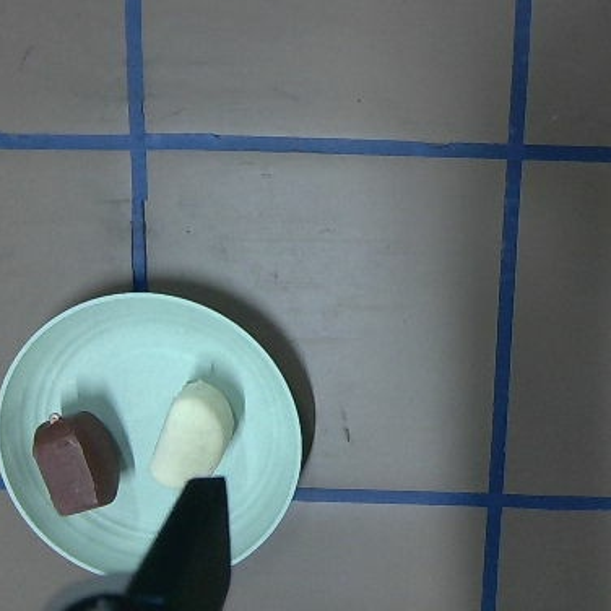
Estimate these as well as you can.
Q: With the camera held level facing south, which way from centre lies the white bun seen at <192, 431>, west or east?
A: east
Q: Which side of the photo is the brown bun seen at <75, 462> not on, right or left?
A: right
Q: Suppose the photo fades out column by column, beginning on the left. Is the brown bun seen at <75, 462> gone before the middle of the picture?
A: yes
